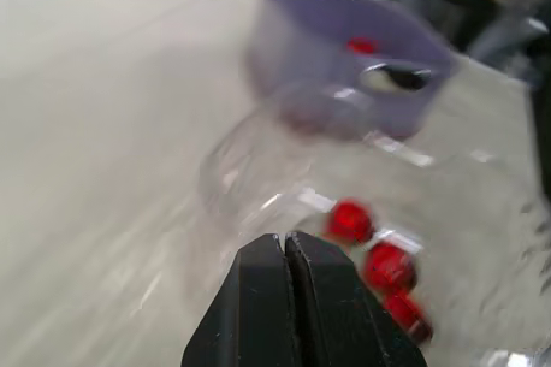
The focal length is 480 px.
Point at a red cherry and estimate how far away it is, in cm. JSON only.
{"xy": [349, 224], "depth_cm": 28.7}
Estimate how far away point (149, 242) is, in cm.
25.1
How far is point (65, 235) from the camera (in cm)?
24.0
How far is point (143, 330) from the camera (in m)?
0.213
